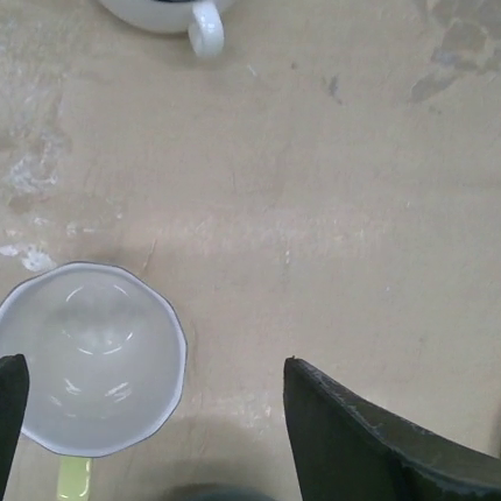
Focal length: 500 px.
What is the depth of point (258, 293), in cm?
32.9
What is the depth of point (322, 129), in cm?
32.1
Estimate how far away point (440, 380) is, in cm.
34.9
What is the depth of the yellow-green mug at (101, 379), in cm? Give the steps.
Actual size: about 8.2 cm
Edges: (44, 273), (136, 443)
Size in the image = sqrt((136 - 44)^2 + (443 - 273)^2) = 193 px
Depth = focal length * actual size / size in the image = 500 * 8.2 / 193 = 21.2 cm
